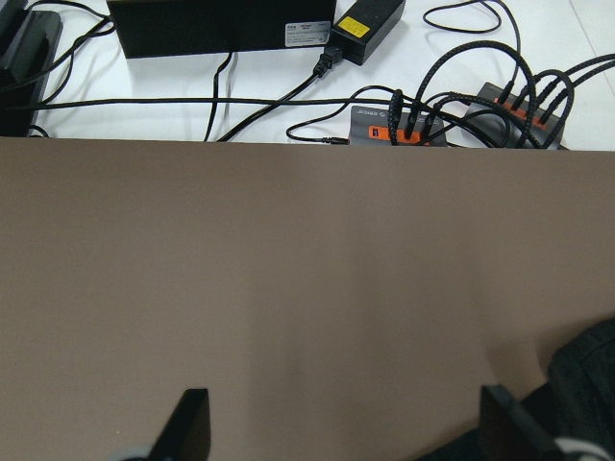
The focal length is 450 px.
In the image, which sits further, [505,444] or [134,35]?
[134,35]

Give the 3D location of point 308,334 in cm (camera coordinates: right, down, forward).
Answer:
(0.1, 6.5, 28.4)

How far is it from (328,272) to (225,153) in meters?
0.125

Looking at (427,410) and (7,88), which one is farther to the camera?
(7,88)

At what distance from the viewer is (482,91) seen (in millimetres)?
474

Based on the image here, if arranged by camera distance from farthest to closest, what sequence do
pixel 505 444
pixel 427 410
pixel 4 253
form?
pixel 4 253, pixel 427 410, pixel 505 444

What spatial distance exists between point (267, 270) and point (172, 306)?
0.216 feet

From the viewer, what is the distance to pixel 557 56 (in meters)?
0.519

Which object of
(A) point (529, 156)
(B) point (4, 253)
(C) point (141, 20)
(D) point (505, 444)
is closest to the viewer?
(D) point (505, 444)

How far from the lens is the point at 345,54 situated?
1.617 feet

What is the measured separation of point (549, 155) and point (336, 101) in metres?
0.198

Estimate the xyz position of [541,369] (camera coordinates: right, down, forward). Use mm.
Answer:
(149, 87, 284)

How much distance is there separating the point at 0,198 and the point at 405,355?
0.987 ft

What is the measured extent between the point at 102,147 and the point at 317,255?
18.6cm

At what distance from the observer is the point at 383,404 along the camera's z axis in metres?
0.264

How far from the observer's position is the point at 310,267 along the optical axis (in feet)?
1.012

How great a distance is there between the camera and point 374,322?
292mm

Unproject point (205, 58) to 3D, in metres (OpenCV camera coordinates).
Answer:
(-0.112, -0.190, 0.486)

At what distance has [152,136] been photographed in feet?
1.414

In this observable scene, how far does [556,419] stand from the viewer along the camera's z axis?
0.262 meters

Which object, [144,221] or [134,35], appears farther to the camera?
[134,35]

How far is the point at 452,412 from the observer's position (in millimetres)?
265

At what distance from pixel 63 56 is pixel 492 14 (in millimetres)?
500
